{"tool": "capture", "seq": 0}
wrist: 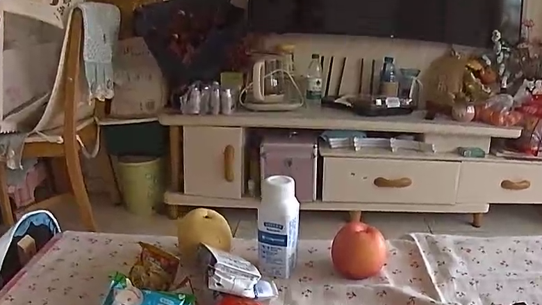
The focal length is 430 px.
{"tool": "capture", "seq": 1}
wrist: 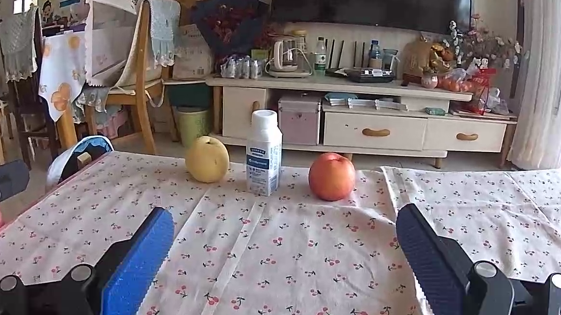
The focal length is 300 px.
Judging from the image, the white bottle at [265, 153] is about 14.2 centimeters long.
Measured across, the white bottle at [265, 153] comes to 5.6 centimeters.
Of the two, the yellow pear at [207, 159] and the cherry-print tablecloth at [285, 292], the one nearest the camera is the cherry-print tablecloth.
